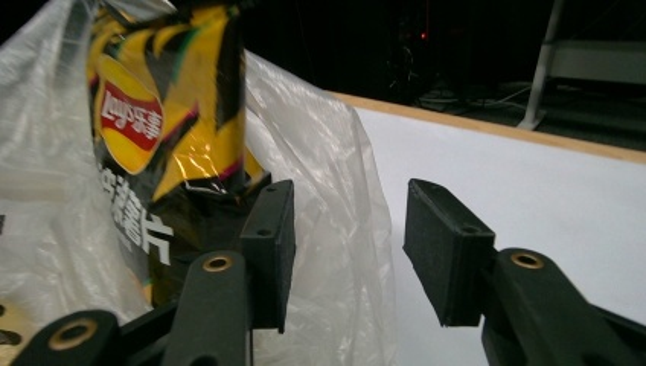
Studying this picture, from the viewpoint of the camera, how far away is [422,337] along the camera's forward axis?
0.684 ft

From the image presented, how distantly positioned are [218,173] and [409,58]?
191.0cm

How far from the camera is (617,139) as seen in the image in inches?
54.91

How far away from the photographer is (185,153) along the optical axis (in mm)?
124

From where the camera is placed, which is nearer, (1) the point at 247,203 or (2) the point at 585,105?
(1) the point at 247,203

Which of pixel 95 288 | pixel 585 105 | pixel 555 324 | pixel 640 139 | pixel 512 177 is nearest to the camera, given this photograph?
pixel 555 324

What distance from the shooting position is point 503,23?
1.699 metres

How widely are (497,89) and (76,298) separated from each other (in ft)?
6.994

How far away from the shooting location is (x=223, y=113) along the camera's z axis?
0.346 ft

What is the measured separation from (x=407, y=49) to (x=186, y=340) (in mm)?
1969

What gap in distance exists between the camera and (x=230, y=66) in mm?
97

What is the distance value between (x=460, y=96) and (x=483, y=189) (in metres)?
1.758

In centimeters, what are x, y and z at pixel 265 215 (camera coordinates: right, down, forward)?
(-1.4, 0.8, 8.0)

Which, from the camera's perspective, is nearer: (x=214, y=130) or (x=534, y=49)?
(x=214, y=130)

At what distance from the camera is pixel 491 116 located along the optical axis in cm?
169.5

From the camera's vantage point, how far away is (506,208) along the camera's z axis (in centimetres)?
28.5

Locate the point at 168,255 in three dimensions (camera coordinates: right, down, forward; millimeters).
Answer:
(-59, 28, 126)

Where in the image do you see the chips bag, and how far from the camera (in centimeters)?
[168, 115], 13.6 centimeters
